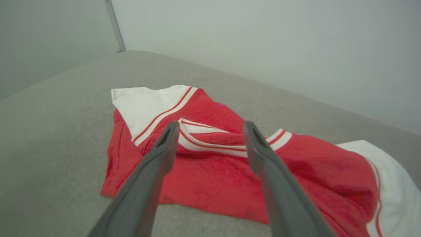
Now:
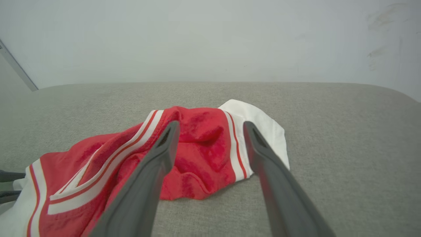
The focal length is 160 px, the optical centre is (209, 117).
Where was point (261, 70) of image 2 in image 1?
[364, 99]
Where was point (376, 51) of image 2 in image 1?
out of view
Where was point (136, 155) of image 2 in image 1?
hidden
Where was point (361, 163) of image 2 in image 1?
out of view
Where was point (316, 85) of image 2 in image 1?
out of view
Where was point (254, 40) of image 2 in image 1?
[373, 64]
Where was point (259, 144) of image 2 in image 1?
on the gripper
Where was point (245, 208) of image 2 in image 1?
out of view
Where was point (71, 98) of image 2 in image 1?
[166, 71]
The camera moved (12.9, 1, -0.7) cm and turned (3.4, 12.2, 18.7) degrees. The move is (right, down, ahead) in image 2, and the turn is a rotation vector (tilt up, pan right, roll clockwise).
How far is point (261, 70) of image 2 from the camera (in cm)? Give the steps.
Same point in image 1: (364, 99)
Lens distortion: too large to triangulate
Estimated depth ~ 52.3 cm
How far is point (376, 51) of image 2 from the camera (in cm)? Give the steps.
Same point in image 1: out of view, so can't triangulate
Estimated depth ~ 42.1 cm
